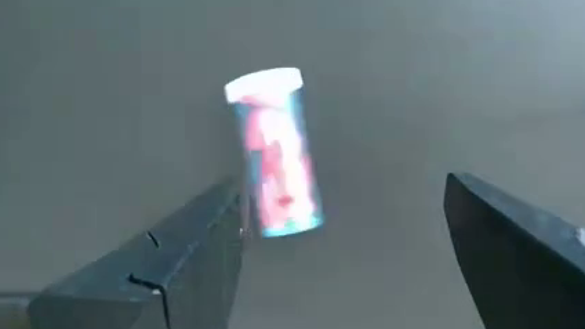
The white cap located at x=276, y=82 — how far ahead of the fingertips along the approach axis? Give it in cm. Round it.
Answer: Around 7 cm to go.
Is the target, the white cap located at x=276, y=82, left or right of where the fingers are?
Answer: The white cap located at x=276, y=82? left.
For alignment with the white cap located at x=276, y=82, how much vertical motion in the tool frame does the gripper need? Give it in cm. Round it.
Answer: That's 1 cm up, gripper frame.
